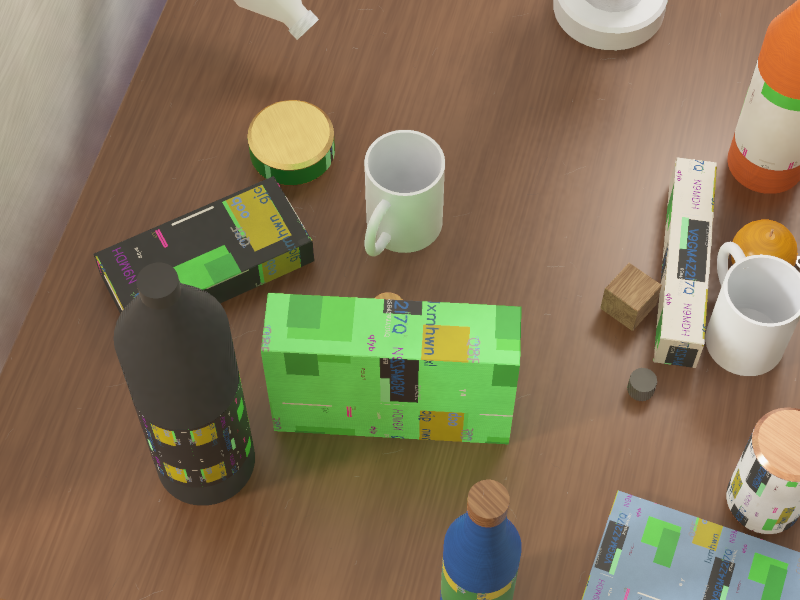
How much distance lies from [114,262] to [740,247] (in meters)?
0.58

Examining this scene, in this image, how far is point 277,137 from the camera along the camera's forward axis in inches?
58.71

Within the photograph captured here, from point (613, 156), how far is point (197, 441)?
1.789ft

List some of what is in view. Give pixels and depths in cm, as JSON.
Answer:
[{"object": "mug", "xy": [403, 173], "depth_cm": 147.4}, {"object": "cube", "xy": [630, 296], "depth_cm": 139.7}]

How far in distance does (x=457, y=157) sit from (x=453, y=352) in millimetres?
340

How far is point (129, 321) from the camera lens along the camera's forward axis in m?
1.12

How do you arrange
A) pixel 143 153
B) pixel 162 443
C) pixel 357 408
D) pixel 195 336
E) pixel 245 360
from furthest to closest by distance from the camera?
pixel 143 153, pixel 245 360, pixel 357 408, pixel 162 443, pixel 195 336

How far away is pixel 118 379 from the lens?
1397 millimetres

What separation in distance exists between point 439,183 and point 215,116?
11.09 inches

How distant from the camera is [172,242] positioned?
4.682ft

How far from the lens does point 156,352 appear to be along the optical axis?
1.12m

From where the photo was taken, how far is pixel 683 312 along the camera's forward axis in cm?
137.8

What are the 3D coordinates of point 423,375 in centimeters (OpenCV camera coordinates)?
(1.9, 6.2, 125.7)

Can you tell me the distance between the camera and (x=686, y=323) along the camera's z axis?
1.37m

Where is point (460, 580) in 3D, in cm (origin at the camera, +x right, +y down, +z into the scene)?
(4.6, 21.5, 116.5)

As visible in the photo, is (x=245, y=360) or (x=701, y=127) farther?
(x=701, y=127)

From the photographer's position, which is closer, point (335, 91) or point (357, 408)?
point (357, 408)

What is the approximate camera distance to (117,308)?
4.702 feet
